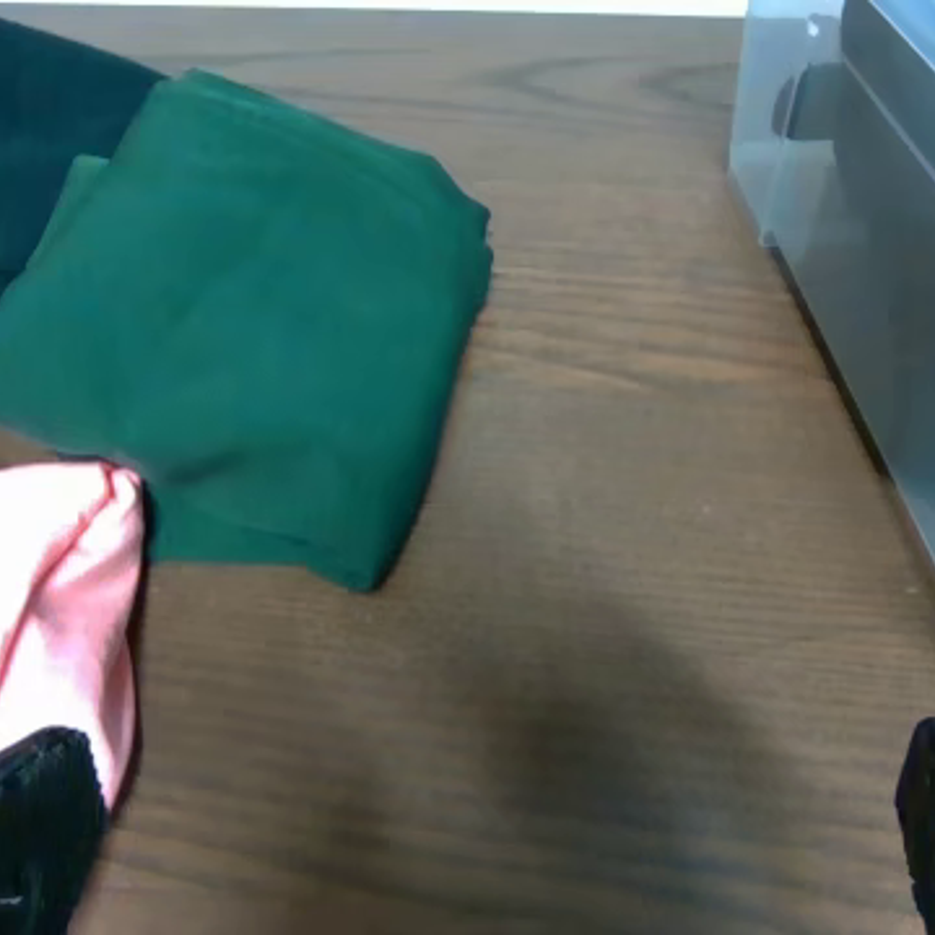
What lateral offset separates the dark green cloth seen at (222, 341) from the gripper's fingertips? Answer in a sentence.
The left-right offset of the dark green cloth seen at (222, 341) with respect to the end effector is 7.2cm left.
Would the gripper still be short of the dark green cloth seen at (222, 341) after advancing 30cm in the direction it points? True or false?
False
